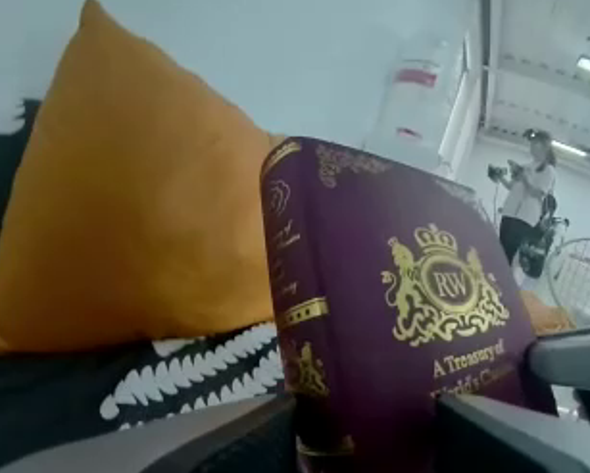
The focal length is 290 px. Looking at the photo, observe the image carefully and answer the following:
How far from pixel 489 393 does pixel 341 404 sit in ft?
0.218

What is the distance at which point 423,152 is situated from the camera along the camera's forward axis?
957 mm

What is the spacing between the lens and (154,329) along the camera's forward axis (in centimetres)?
40.5

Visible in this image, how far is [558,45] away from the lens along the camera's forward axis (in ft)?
5.811

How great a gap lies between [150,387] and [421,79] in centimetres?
113.2

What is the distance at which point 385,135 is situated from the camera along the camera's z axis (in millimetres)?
1003

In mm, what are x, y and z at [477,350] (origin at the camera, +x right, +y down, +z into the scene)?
(76, 49, 101)

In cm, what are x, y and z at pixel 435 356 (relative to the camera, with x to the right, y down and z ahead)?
(5.3, 4.7, 9.6)

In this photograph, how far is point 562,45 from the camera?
1742 millimetres

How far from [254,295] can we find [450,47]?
111.2 cm

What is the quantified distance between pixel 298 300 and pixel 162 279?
33.6 cm

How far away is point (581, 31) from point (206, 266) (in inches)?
127.60

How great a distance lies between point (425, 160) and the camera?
3.161 ft

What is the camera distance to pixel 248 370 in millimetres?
402

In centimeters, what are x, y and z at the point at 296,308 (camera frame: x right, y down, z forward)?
(0.0, 2.5, 9.9)

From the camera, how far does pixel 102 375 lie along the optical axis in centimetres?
32.9

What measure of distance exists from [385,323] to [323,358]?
2.5 cm

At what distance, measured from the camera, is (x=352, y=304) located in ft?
0.319
